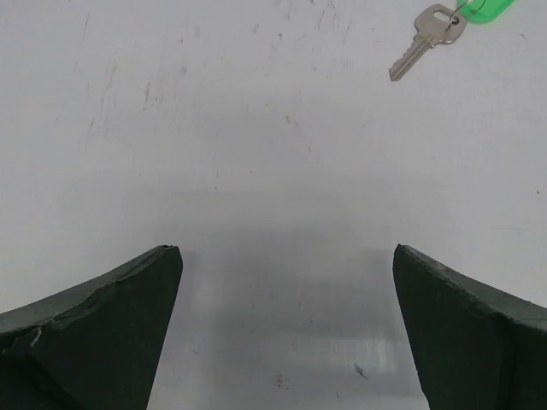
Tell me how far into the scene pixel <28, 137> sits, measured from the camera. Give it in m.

0.24 m

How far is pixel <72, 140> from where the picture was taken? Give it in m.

0.23 m

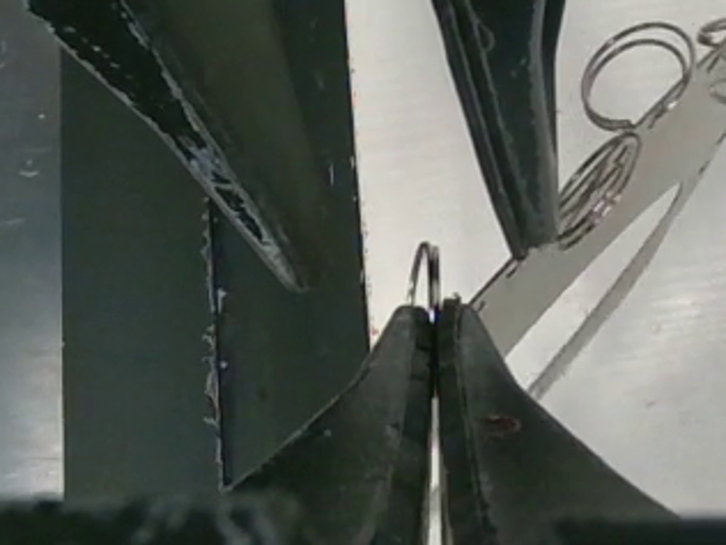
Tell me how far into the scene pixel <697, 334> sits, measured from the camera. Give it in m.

0.33 m

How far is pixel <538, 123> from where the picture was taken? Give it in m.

0.13 m

